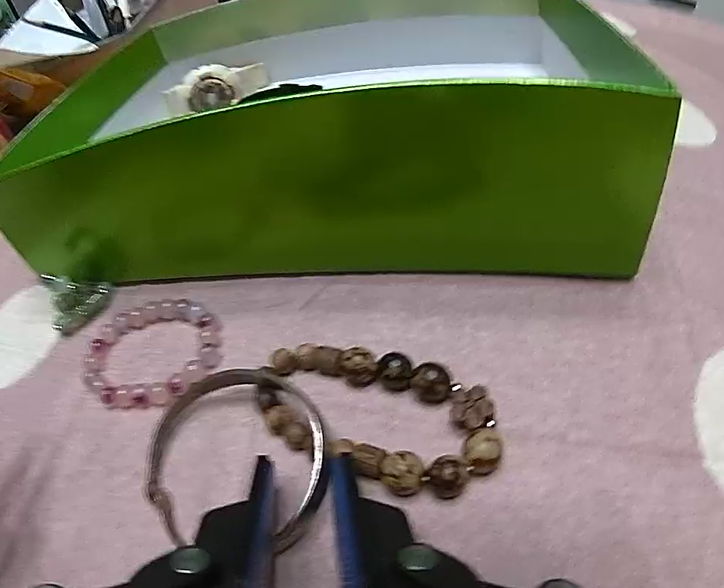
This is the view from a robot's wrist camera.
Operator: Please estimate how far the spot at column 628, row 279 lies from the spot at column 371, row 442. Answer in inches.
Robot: roughly 4.4 inches
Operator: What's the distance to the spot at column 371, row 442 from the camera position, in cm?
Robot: roughly 13.2 centimetres
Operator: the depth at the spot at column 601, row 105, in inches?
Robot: roughly 4.3 inches
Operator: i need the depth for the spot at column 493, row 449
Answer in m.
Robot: roughly 0.118 metres
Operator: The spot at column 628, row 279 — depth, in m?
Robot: roughly 0.157 metres
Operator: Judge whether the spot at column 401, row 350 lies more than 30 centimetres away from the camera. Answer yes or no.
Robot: no
